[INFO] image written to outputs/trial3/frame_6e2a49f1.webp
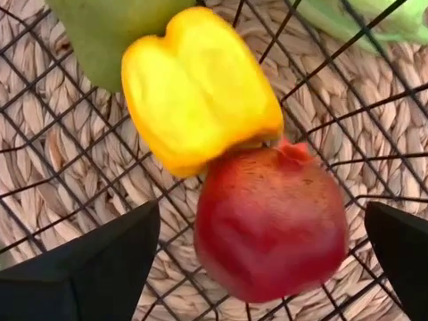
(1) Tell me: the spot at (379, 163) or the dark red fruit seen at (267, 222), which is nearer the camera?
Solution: The dark red fruit seen at (267, 222).
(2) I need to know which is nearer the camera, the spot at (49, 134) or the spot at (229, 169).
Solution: The spot at (229, 169).
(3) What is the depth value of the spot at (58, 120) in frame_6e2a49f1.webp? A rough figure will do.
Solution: 8 inches.
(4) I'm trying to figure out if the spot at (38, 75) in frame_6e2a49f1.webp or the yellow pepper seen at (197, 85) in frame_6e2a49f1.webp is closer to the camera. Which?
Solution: The yellow pepper seen at (197, 85) in frame_6e2a49f1.webp.
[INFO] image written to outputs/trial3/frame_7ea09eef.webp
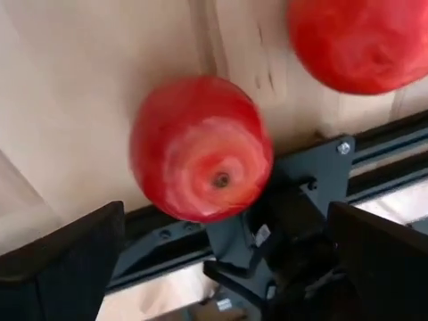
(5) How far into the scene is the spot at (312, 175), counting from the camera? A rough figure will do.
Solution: 8 inches.
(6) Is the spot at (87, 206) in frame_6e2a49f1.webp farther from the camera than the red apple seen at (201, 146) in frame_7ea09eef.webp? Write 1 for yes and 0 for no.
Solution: 1
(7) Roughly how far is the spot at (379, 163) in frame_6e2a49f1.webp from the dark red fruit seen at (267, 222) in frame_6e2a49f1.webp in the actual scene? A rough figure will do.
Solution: 5 inches.
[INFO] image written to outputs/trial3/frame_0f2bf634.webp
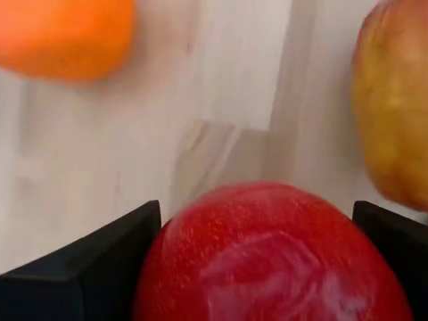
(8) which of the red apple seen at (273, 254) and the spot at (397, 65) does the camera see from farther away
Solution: The spot at (397, 65).
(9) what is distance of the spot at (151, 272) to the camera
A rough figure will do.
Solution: 3 inches.
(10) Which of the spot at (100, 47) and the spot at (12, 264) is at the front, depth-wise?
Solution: The spot at (100, 47).
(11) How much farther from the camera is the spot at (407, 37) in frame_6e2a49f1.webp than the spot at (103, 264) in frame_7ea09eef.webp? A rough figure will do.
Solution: 3 inches.
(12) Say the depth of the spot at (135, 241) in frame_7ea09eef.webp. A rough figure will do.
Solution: 8 inches.
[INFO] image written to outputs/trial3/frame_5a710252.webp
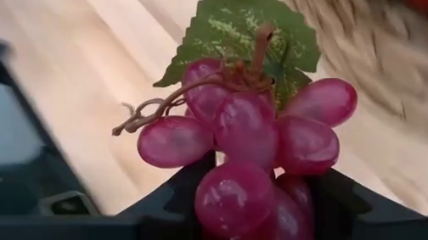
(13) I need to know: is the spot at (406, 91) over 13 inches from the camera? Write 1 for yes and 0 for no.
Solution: 0
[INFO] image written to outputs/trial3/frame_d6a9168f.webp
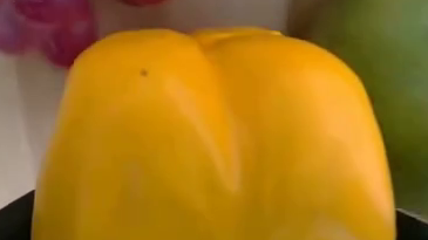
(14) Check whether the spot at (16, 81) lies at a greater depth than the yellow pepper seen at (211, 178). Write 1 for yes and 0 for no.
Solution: 1
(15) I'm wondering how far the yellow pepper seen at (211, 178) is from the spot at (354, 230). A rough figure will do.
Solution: 1 inch.
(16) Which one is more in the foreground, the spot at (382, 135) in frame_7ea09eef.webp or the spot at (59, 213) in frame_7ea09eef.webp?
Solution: The spot at (59, 213) in frame_7ea09eef.webp.
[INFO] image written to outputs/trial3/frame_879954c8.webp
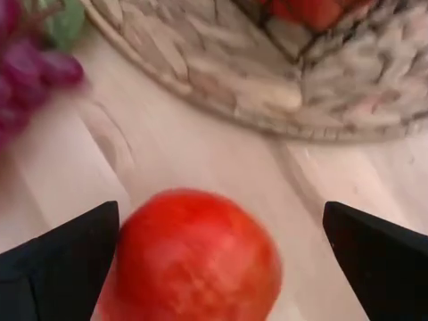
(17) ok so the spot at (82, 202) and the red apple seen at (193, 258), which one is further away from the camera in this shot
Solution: The spot at (82, 202).
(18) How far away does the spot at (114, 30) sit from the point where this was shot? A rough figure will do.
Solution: 6 inches.
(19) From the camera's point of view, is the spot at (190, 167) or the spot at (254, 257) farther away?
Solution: The spot at (190, 167).
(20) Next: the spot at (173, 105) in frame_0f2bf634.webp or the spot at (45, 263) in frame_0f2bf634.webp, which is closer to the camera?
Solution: The spot at (45, 263) in frame_0f2bf634.webp.
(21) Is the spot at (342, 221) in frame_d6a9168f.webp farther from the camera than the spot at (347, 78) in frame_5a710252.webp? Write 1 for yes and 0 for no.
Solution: 0
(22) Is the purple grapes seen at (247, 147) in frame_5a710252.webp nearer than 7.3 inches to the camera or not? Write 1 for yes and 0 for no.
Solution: 1
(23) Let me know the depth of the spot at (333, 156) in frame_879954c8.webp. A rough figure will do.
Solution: 7 inches.
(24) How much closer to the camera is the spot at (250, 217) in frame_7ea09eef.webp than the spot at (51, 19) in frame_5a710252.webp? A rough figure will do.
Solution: 5 inches.
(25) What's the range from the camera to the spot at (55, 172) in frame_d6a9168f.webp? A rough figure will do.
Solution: 2 inches.
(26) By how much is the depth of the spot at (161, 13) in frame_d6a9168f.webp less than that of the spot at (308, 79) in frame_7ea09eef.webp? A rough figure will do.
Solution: 3 inches.
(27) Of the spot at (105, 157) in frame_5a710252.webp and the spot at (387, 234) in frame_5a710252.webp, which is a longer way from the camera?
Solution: The spot at (105, 157) in frame_5a710252.webp.
